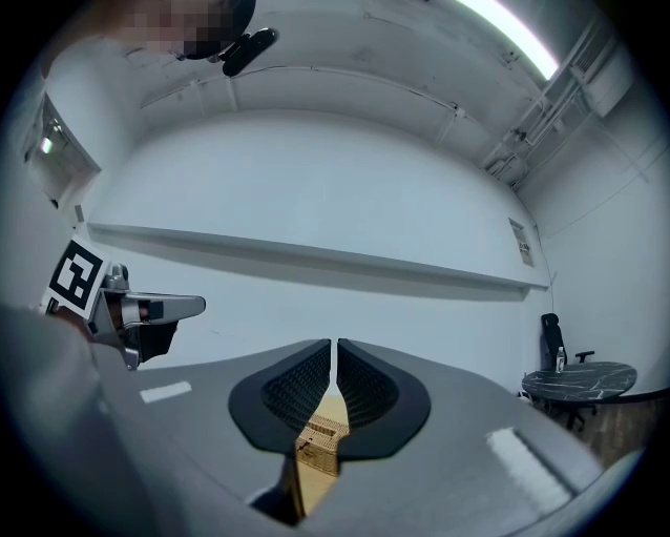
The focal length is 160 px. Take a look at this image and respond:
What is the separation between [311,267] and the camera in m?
0.895

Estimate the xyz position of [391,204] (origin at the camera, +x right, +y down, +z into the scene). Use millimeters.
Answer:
(352, -401, 917)

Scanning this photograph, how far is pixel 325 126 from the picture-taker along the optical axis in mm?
1139

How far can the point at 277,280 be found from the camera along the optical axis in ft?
2.773

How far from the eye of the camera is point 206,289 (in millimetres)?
760

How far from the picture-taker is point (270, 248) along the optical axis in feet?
2.684

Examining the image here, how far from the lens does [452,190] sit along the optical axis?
3.580ft

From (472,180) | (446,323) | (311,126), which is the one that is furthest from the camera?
(472,180)

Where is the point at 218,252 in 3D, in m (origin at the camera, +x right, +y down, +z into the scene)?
(-0.707, -0.092, 0.839)

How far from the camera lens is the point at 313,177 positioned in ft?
2.973

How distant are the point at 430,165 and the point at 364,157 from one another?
66.1 cm

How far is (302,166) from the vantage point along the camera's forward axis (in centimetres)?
92.9

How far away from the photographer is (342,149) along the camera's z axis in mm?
1043

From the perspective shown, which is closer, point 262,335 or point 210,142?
point 262,335

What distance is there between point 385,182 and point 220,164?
1204 millimetres

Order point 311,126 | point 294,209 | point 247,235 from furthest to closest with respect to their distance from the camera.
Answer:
1. point 311,126
2. point 294,209
3. point 247,235

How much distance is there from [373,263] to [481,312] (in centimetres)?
100.4

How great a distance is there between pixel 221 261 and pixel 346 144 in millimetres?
1250

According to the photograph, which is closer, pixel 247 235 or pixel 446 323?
pixel 247 235

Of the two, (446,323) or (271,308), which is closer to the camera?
(271,308)

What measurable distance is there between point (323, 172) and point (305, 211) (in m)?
0.348

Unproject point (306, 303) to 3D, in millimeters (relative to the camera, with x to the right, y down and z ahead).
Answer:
(-154, 185, 828)

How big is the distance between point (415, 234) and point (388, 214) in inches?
7.91
